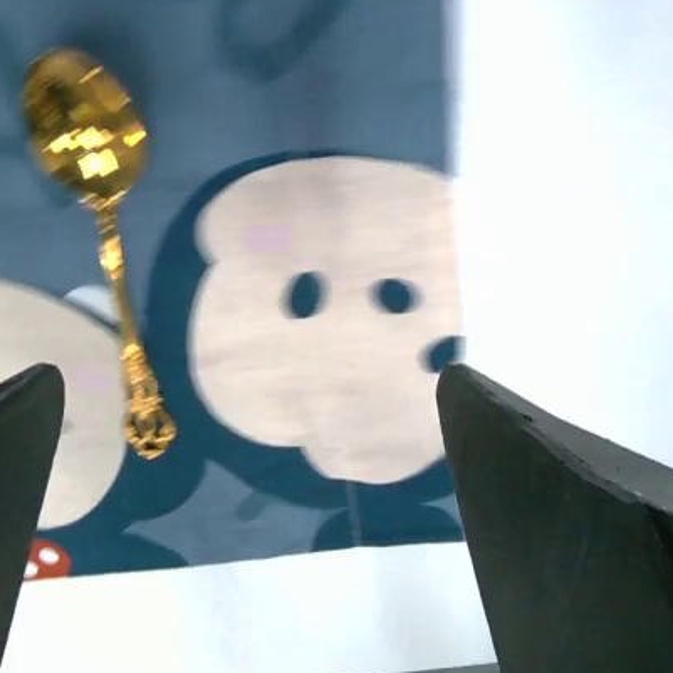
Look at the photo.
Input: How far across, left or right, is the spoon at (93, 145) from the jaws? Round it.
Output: 5 cm to the left
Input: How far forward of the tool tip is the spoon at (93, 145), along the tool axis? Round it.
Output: 8 cm
